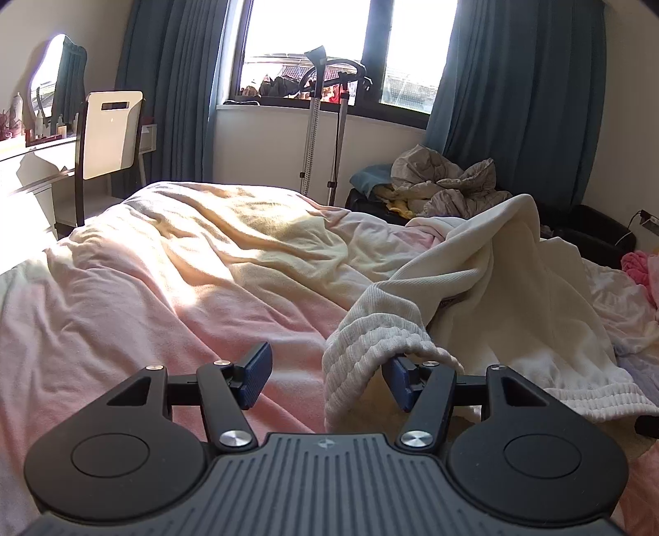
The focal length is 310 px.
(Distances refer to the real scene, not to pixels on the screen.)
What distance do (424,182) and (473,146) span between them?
1.811 feet

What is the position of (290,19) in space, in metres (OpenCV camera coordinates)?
(-0.216, -1.554, 1.387)

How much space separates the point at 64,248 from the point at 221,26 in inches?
62.38

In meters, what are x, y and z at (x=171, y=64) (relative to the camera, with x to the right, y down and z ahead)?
(-0.876, -1.189, 1.276)

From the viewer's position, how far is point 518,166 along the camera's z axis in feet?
4.892

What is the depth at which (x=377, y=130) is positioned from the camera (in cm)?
154.9

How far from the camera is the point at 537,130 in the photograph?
1375 millimetres

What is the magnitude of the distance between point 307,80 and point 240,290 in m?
1.338

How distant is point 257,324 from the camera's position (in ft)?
0.867

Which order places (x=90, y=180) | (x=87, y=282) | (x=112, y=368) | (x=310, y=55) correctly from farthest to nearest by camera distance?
(x=90, y=180)
(x=310, y=55)
(x=87, y=282)
(x=112, y=368)

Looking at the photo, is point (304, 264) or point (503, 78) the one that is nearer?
point (304, 264)

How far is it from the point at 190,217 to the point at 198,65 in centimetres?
145.5

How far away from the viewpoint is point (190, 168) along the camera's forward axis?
1.553 metres

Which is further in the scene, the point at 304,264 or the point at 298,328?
the point at 304,264

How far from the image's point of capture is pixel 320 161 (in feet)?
5.131

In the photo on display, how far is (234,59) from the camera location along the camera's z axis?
146.6 cm

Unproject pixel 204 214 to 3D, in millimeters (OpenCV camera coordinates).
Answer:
(-181, -91, 428)

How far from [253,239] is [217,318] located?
151mm

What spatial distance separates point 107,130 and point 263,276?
1.100 meters

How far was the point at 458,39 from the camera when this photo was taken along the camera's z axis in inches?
46.48

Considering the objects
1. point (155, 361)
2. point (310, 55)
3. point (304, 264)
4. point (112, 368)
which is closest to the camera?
point (112, 368)

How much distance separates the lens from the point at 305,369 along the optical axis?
231mm
